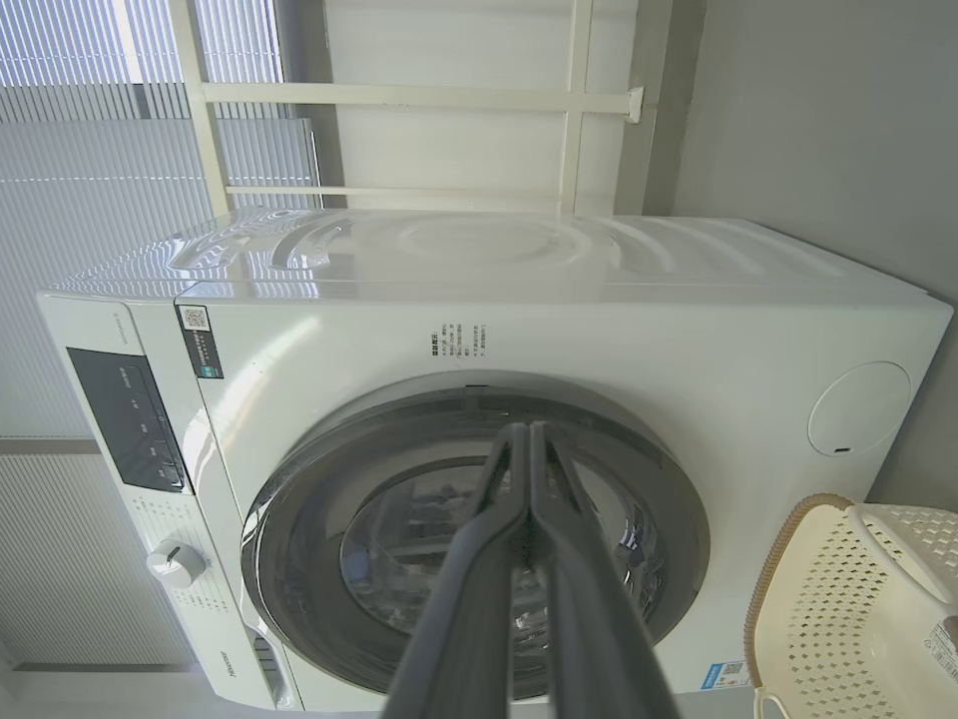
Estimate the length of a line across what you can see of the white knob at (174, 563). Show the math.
Real size: about 4.6 cm
Edges: (157, 546), (192, 581)
Size in pixels = sqrt((192 - 157)^2 + (581 - 546)^2) = 49 px
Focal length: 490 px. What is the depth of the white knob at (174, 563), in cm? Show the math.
Depth = focal length * real size / size in pixels = 490 * 4.6 / 49 = 46.0 cm
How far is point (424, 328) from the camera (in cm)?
36.7
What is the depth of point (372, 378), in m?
0.38
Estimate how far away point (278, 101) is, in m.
0.88
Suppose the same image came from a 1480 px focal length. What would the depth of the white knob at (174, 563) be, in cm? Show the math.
Depth = focal length * real size / size in pixels = 1480 * 4.6 / 49 = 138.9 cm
